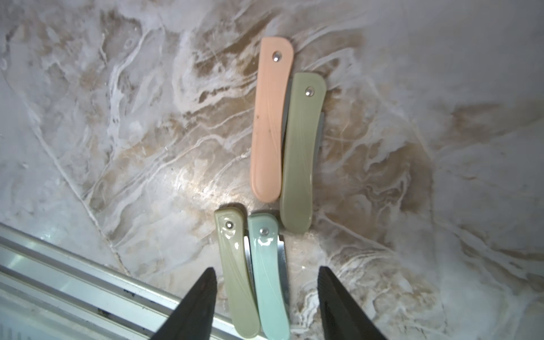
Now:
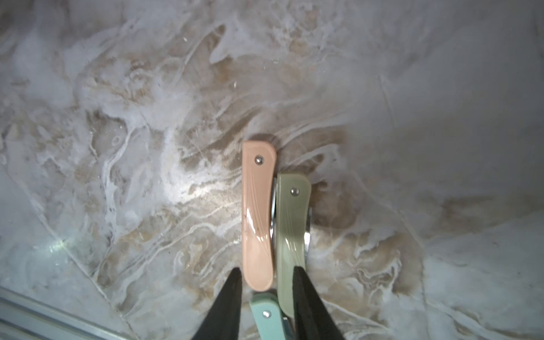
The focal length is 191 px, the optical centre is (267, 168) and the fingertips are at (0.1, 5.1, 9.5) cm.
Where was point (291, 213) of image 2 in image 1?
[303, 116]
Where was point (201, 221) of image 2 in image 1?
[209, 132]
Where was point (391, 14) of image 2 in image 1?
out of view
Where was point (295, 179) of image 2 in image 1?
[311, 78]
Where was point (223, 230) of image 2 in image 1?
[231, 143]
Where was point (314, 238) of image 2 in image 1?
[324, 150]
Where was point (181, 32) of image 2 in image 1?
out of view
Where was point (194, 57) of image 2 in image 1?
out of view
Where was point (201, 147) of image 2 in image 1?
[216, 51]
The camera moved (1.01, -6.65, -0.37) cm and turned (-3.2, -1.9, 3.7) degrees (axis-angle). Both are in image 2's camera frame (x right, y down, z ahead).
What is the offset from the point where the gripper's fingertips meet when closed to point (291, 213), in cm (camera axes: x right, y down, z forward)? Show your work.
Match in image 1: (303, 116)
Lens distortion: small
Corrected for the turn = (303, 116) rotated by (3.2, 1.9, -3.7) degrees = (306, 101)
Shift in y = 101 − 213 = -112 px
Pixels from centre = 101 − 168 = -67 px
Depth = (focal length × move down − pixels from centre × move ahead) / shift = (191 × (-6.65) − (-67) × (-0.37)) / (-112) = (-1270.15 − 24.79) / (-112) = -1294.94 / (-112) = 11.6 cm
Right of the camera ≈ 1.4 cm
Down from the camera ≈ 2.5 cm
Offset = (right, down, depth) − fingertips = (1.4, 2.5, 11.6) − (0.1, 5.1, 9.5) = (1.3, -2.6, 2.1) cm
Would the fingertips close on that exact spot? no
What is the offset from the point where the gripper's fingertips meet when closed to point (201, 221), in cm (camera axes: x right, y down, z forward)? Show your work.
Match in image 1: (209, 132)
Lens distortion: small
Corrected for the turn = (209, 132) rotated by (3.2, 1.9, -3.7) degrees = (213, 125)
Shift in y = 125 − 221 = -96 px
Pixels from centre = 125 − 168 = -43 px
Depth = (focal length × move down − pixels from centre × move ahead) / shift = (191 × (-6.65) − (-43) × (-0.37)) / (-96) = (-1270.15 − 15.91) / (-96) = -1286.06 / (-96) = 13.4 cm
Right of the camera ≈ -4.7 cm
Down from the camera ≈ 3.4 cm
Offset = (right, down, depth) − fingertips = (-4.7, 3.4, 13.4) − (0.1, 5.1, 9.5) = (-4.8, -1.7, 3.9) cm
Would the fingertips close on that exact spot? no
